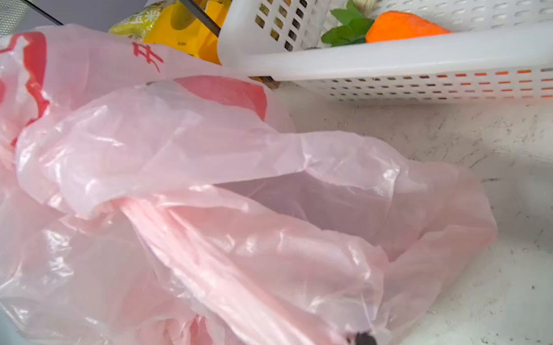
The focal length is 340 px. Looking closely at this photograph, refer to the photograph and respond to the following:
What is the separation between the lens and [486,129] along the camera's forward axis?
0.204 meters

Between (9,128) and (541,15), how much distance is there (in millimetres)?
293

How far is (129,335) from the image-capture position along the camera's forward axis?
16.8 centimetres

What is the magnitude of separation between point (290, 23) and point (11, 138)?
0.621 feet

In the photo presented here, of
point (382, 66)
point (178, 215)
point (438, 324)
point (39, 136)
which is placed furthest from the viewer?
point (438, 324)

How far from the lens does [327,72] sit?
0.173 meters

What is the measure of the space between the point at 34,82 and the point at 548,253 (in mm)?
246

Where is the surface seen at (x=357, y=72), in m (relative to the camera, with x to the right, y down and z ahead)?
(0.041, -0.047, 0.162)

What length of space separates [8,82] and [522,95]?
246 millimetres

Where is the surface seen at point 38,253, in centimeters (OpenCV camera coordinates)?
(-8.7, 2.9, 15.1)

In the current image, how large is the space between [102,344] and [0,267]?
0.049 m

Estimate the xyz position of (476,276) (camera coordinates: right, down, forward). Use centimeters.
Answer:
(11.9, 5.9, 18.1)

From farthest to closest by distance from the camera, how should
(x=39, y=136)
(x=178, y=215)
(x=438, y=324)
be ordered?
(x=438, y=324) > (x=39, y=136) > (x=178, y=215)

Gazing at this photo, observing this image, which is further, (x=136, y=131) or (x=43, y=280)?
(x=43, y=280)

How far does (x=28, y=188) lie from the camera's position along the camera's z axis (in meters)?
0.133

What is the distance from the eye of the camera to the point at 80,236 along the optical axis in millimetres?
147

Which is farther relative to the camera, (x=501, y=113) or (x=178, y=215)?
(x=501, y=113)

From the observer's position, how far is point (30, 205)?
14.8 centimetres

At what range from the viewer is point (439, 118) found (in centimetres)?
22.8

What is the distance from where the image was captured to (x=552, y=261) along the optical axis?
0.158 m

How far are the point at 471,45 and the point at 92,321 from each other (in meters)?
0.191

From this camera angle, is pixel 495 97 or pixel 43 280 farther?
pixel 495 97

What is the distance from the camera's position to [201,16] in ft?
0.927
